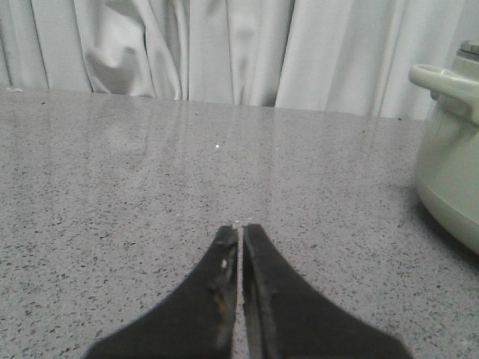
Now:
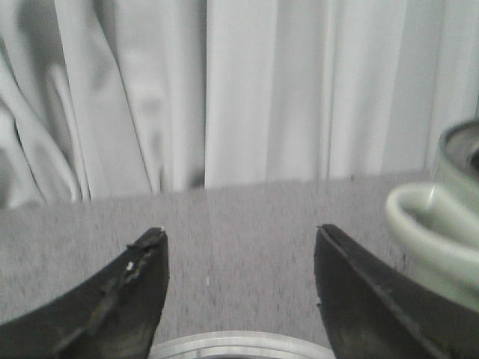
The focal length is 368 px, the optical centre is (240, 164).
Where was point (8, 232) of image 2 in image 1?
[135, 109]
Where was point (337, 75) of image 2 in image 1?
[403, 27]
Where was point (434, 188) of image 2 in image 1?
[445, 72]
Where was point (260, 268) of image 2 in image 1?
[314, 153]
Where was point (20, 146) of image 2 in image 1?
[145, 51]
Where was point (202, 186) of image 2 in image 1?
[273, 105]
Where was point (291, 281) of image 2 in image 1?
[336, 162]
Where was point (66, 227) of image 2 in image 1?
[174, 113]
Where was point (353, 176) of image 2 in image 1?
[400, 118]
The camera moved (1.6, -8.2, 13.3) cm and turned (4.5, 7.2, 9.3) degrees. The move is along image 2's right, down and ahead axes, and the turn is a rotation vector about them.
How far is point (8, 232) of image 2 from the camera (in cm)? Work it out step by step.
Same point in image 1: (135, 109)
Lens distortion: small
Without the rotation = (135, 109) rotated by (-4.5, -7.2, -9.3) degrees = (78, 158)
Shift in y = 158 - 232 = -74 px
Pixels from centre = 158 - 164 = -6 px
Depth = (focal length * move down - pixels from centre * move ahead) / shift = (368 * (-8.2) - (-6) * 13.3) / (-74) = (-3017.6 - (-79.8)) / (-74) = -2937.8 / (-74) = 39.7 cm
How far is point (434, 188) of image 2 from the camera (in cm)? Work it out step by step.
Same point in image 1: (445, 72)
Lens distortion: small
Without the rotation = (445, 72) rotated by (-4.5, -7.2, -9.3) degrees = (372, 80)
Shift in y = 80 - 188 = -108 px
Pixels from centre = 80 - 164 = -84 px
Depth = (focal length * move down - pixels from centre * move ahead) / shift = (368 * (-8.2) - (-84) * 13.3) / (-108) = (-3017.6 - (-1117.2)) / (-108) = -1900.4 / (-108) = 17.6 cm
